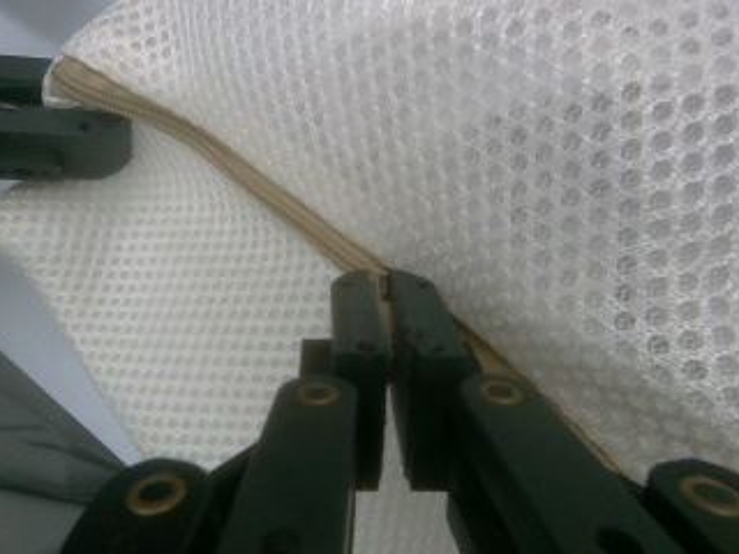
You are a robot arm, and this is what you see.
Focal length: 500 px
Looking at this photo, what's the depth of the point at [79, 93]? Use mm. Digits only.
109
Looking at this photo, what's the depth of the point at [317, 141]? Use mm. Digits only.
113
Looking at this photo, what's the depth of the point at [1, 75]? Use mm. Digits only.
106
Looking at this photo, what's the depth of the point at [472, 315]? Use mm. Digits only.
93
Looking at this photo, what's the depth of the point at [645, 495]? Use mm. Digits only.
59
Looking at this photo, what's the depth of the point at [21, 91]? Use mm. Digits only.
108
